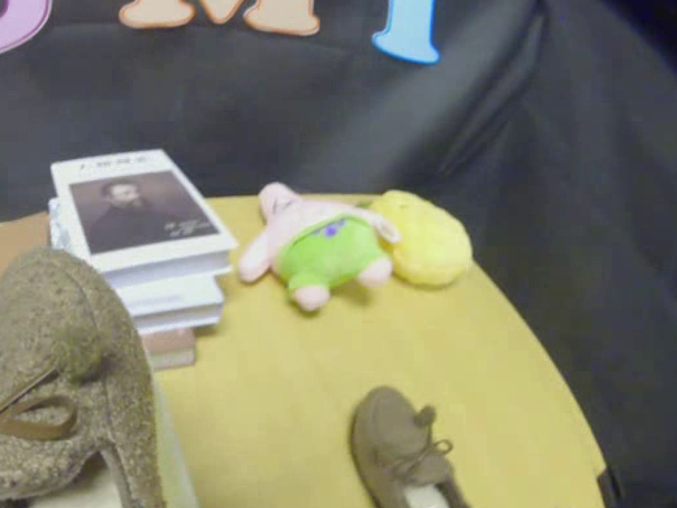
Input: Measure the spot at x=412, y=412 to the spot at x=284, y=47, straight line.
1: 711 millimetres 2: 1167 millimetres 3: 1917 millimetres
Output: 1
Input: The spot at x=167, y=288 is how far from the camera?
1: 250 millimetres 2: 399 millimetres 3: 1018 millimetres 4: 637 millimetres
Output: 2
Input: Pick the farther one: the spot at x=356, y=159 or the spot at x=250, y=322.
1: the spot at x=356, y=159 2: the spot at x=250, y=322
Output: 1
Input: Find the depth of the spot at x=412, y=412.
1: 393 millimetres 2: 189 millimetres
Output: 1
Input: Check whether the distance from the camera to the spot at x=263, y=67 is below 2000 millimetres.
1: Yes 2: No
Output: 1
